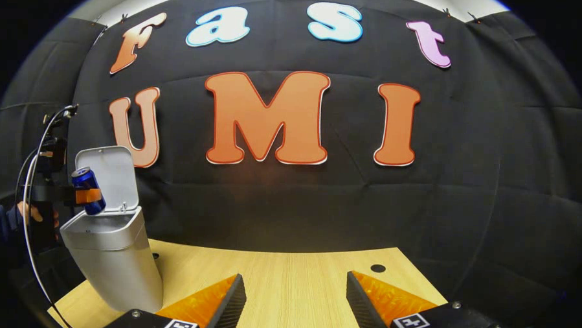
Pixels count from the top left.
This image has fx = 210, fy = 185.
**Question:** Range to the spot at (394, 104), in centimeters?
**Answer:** Around 57.9 cm.

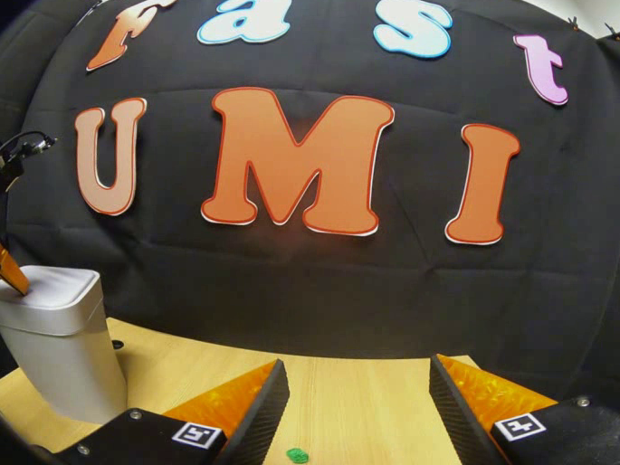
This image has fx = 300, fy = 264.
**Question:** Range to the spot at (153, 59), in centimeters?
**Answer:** Around 51.8 cm.

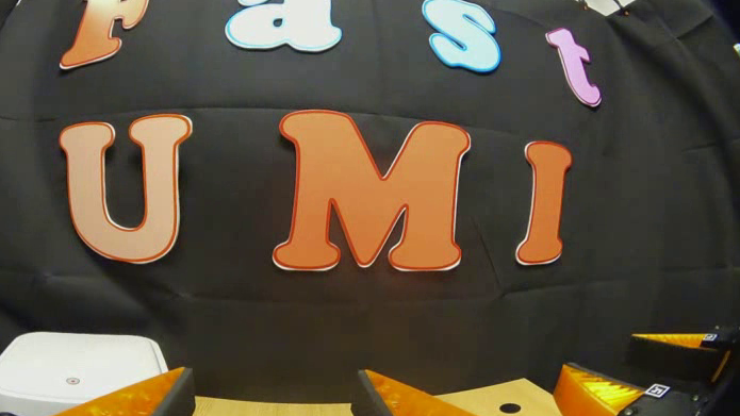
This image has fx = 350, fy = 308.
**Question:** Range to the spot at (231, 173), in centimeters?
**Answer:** Around 60.3 cm.

